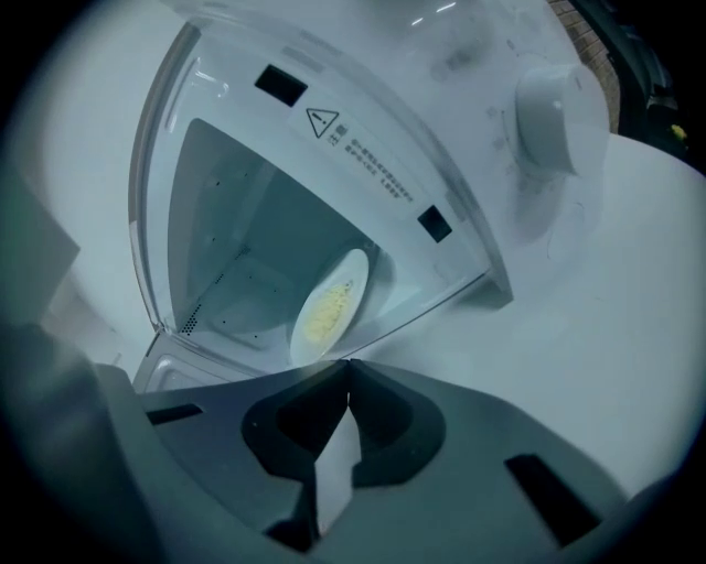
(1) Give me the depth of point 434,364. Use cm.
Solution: 12.8 cm
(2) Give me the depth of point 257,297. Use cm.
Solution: 34.4 cm
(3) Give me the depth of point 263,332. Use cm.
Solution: 30.3 cm
